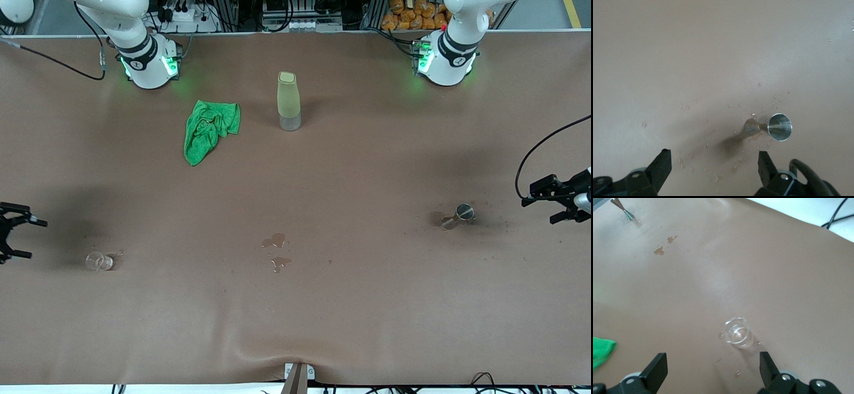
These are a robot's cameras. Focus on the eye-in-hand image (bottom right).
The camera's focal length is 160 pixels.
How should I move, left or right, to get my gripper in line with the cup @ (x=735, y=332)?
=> right
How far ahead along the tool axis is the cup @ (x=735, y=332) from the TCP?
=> 182 millimeters
